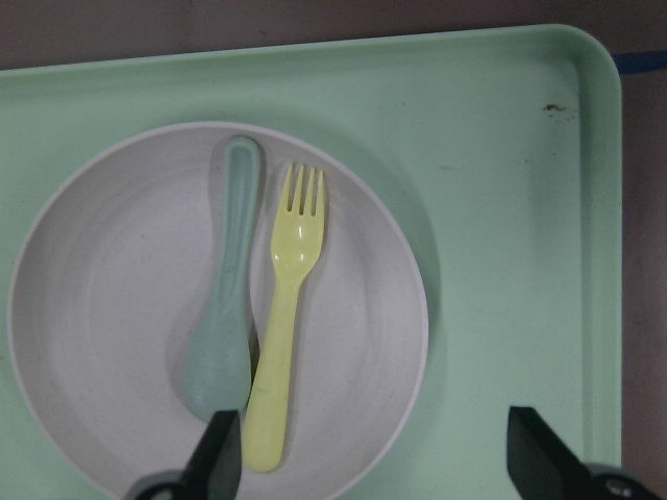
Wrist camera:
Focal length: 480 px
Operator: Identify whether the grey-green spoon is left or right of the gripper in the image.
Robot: left
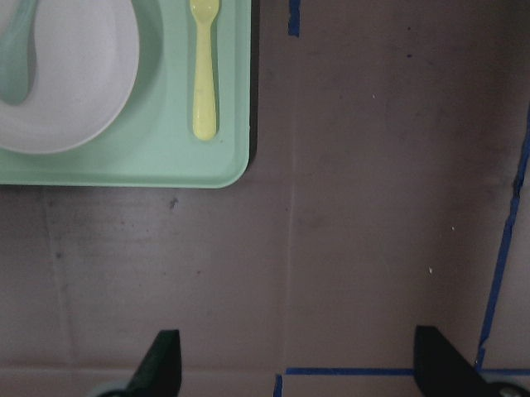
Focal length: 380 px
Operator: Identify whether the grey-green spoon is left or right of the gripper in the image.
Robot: left
